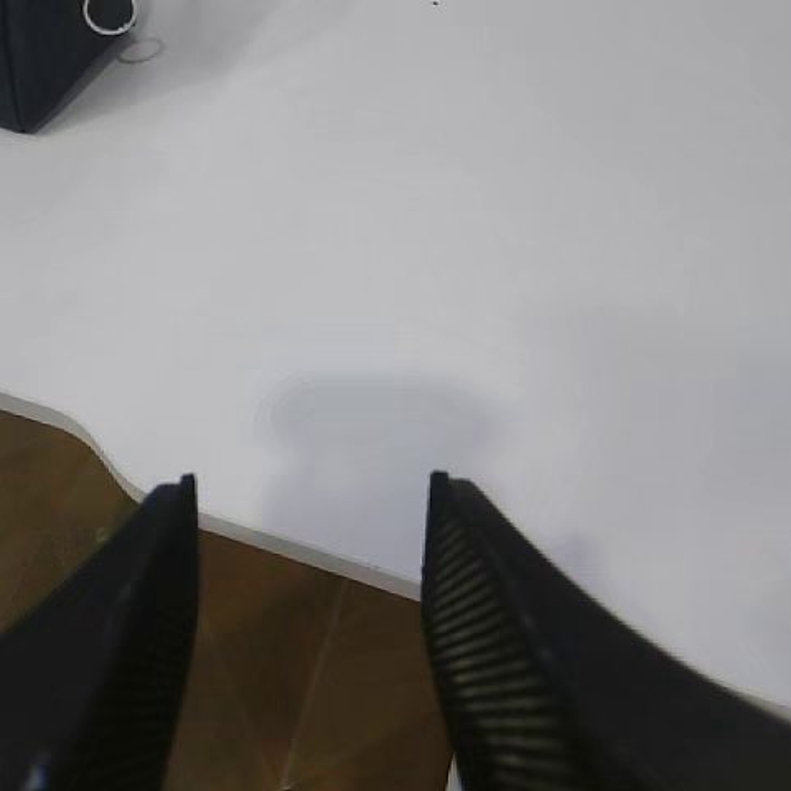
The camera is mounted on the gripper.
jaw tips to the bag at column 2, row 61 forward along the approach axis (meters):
0.373
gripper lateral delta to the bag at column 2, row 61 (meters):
0.159 to the left
